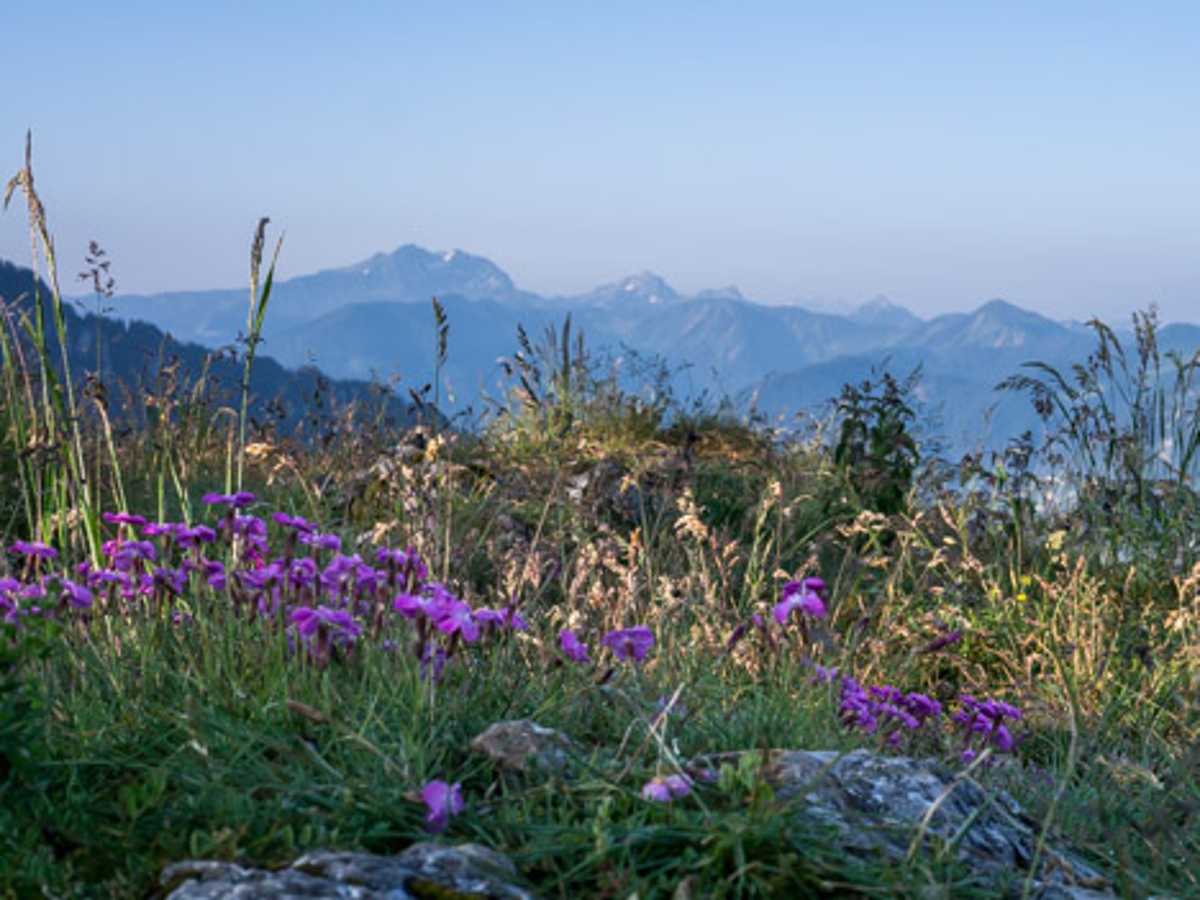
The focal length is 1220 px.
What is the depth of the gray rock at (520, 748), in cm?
235.0
